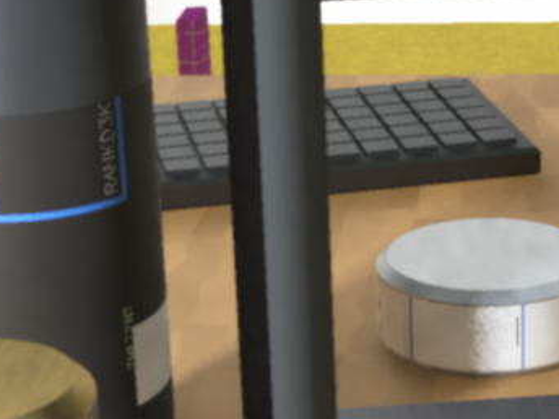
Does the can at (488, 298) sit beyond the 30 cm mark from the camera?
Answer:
yes
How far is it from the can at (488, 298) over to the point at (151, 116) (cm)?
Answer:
19 cm
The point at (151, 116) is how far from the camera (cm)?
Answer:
58 cm
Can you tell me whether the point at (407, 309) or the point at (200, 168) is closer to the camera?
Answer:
the point at (407, 309)
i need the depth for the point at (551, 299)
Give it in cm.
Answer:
72 cm
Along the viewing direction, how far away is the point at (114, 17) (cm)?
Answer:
56 cm
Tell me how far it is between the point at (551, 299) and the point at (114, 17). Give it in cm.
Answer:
24 cm
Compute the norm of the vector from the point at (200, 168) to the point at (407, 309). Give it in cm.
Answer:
23 cm
